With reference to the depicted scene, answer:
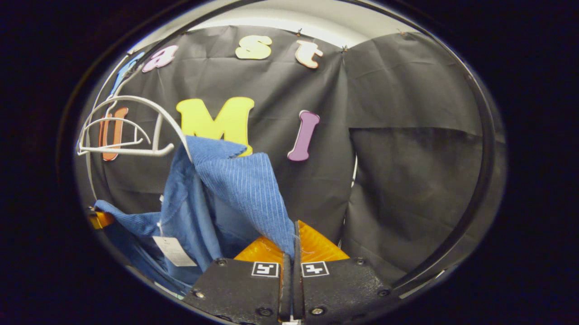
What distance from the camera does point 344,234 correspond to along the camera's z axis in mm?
755

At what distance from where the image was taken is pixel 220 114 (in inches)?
19.90

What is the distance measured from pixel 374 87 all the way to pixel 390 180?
20.88 inches

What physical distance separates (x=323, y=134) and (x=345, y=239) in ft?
2.315

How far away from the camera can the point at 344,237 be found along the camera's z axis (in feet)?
2.436

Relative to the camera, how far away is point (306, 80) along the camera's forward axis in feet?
2.147

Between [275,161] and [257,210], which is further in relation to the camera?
[275,161]

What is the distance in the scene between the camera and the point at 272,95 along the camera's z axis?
58.7 centimetres

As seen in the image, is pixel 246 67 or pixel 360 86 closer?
pixel 246 67

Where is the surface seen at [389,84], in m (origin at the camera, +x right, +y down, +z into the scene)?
(0.471, -0.446, 0.466)

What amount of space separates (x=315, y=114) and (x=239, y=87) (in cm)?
39.8

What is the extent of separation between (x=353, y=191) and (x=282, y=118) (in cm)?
58.8

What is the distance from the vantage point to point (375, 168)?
24.47 inches

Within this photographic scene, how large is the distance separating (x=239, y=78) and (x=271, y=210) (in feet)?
2.216

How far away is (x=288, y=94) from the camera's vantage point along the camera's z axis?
624 mm

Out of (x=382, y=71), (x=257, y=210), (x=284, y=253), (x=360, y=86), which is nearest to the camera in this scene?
(x=284, y=253)

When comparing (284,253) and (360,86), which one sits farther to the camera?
(360,86)

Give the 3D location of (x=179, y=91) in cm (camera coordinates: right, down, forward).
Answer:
(-48.8, -37.0, 41.0)

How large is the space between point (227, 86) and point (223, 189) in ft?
1.990

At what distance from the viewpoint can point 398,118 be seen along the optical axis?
1.529 ft

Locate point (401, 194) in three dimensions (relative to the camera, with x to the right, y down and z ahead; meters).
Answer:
(0.482, 0.141, 0.489)

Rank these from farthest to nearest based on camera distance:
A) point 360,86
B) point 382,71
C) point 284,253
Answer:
point 360,86
point 382,71
point 284,253

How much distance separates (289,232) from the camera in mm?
101
